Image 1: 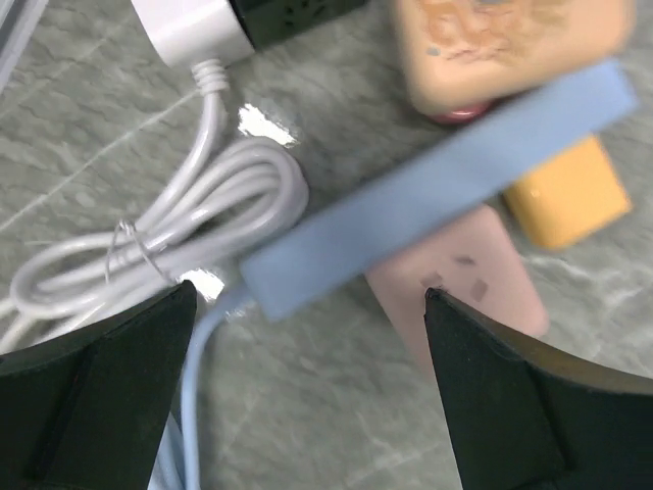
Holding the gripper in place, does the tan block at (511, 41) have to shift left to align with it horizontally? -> Yes.
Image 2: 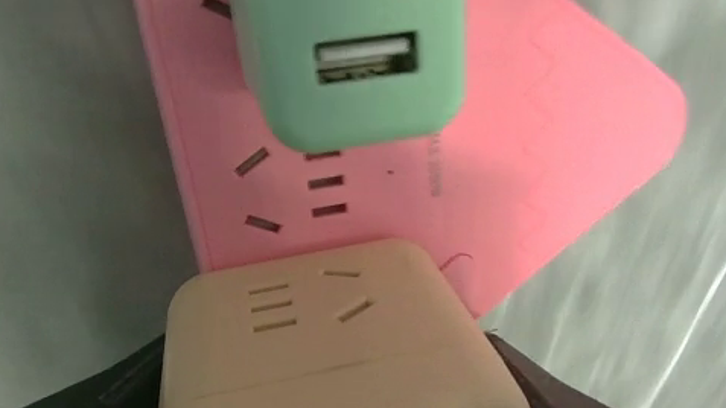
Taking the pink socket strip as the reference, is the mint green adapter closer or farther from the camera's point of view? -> Closer.
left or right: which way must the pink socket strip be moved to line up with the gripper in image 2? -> Left.
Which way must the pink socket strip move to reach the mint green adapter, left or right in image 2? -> Left.
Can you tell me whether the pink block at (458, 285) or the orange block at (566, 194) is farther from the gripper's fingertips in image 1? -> The orange block.
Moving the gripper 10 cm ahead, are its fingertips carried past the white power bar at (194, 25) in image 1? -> Yes.
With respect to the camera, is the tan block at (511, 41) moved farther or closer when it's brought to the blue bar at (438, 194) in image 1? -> Farther.
